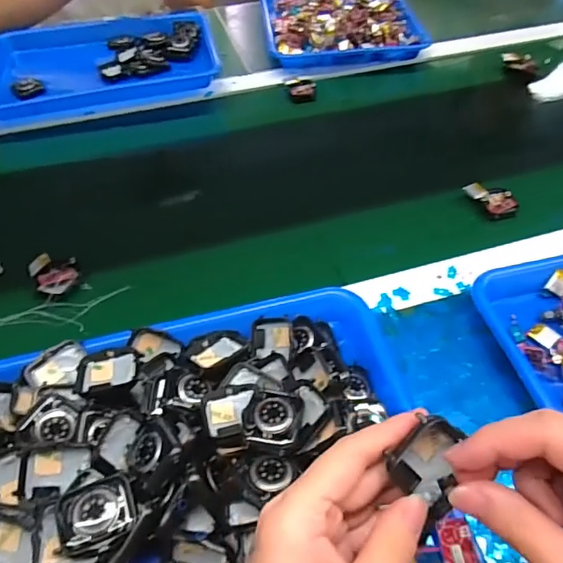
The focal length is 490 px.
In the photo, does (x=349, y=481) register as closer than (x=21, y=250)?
Yes

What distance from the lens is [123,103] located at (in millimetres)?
679

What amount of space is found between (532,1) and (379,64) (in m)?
0.721

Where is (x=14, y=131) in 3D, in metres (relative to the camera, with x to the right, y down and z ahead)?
(-0.347, -0.195, 0.651)

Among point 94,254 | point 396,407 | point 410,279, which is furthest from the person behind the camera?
point 94,254

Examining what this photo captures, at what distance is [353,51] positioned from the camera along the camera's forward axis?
28.18 inches

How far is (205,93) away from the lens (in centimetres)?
69.0

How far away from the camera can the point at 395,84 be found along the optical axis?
0.770 m

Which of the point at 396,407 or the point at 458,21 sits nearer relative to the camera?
the point at 396,407

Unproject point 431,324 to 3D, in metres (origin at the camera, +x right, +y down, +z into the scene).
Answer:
(0.132, 0.038, 0.422)

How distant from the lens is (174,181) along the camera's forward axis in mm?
1098

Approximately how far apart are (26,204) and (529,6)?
48.93 inches

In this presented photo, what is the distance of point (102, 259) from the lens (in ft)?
3.655

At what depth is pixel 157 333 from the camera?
1.269 feet

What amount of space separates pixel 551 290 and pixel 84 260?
0.948 metres

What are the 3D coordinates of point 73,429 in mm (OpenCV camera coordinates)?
(-141, 101, 335)

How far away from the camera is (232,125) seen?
31.44 inches

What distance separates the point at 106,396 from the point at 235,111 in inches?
21.94

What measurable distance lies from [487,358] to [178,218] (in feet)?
2.893

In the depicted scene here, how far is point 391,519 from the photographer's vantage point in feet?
0.697

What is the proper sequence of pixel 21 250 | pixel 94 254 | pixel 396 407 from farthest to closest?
pixel 94 254
pixel 21 250
pixel 396 407

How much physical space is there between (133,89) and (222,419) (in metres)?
0.521
